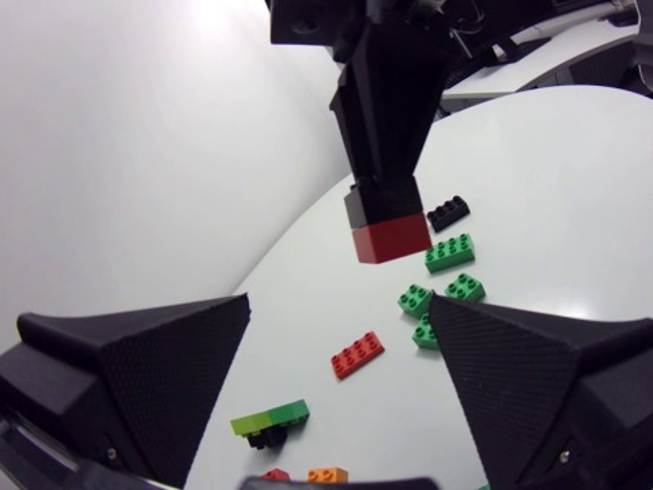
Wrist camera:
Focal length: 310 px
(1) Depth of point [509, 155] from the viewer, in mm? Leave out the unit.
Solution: 468
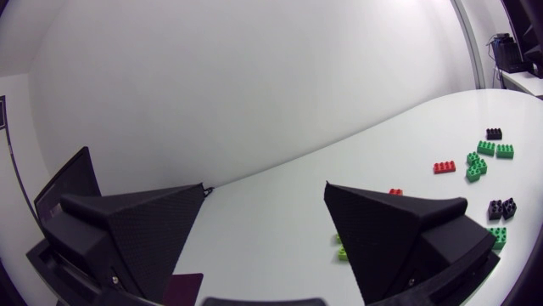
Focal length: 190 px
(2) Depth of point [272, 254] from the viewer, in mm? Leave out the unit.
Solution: 365
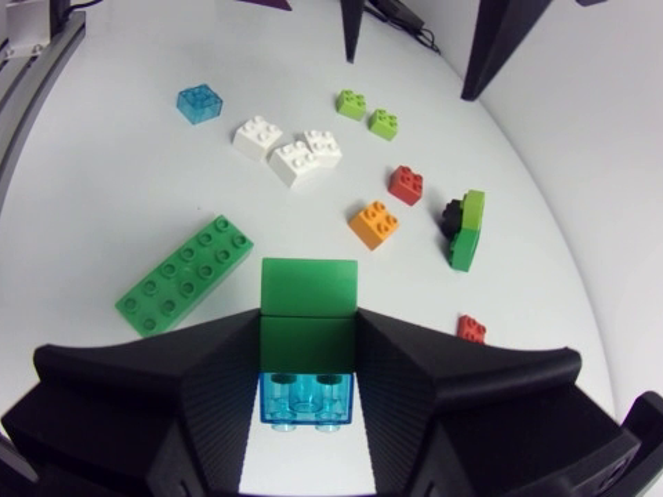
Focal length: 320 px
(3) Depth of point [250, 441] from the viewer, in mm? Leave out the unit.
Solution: 160
